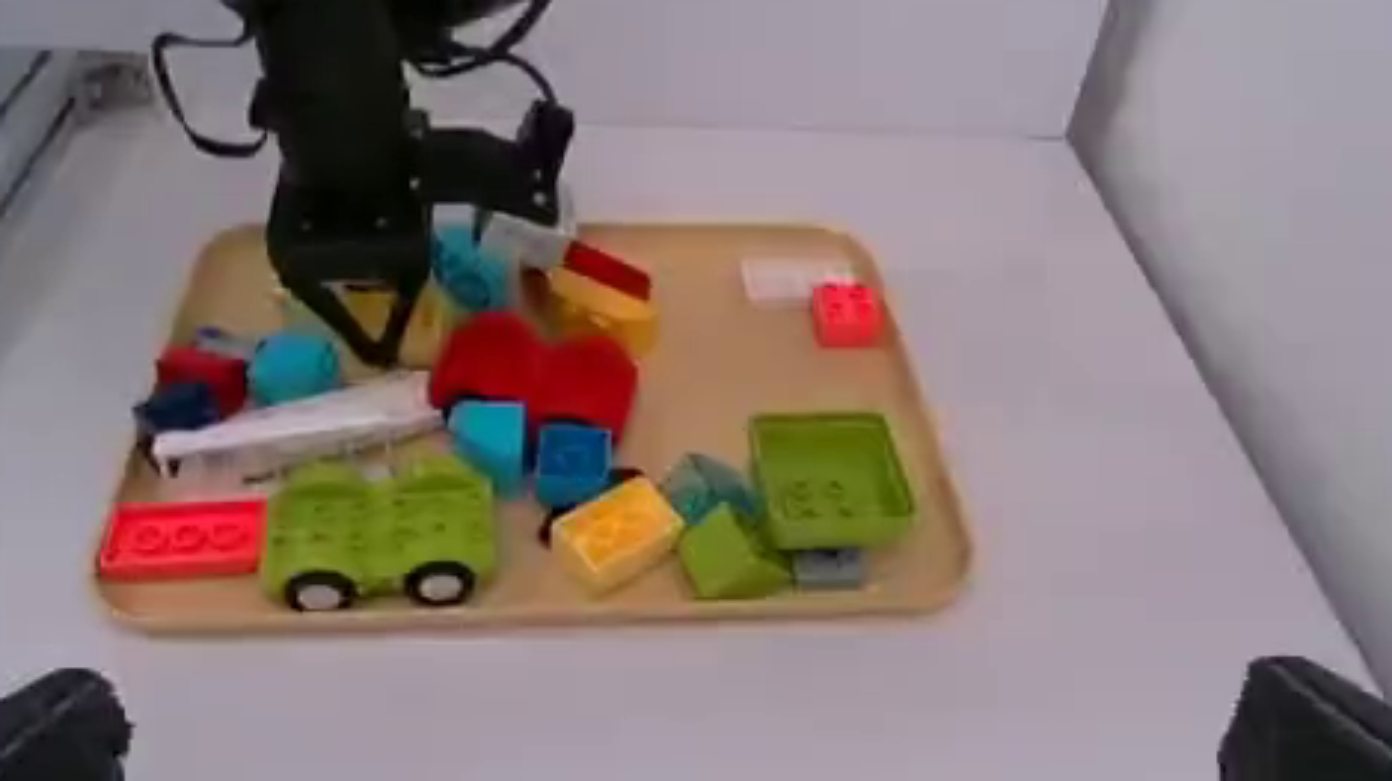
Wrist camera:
Would a 0.09 m slot accommodate the light yellow block near <621, 533> widthwise?
a) No
b) Yes
b)
Which is farther out, the light yellow block near <621, 533> or the wooden tray?
a) the wooden tray
b) the light yellow block
a)
Before I go further, how long is the light yellow block near <621, 533>?
a) 0.03 m
b) 0.05 m
b)
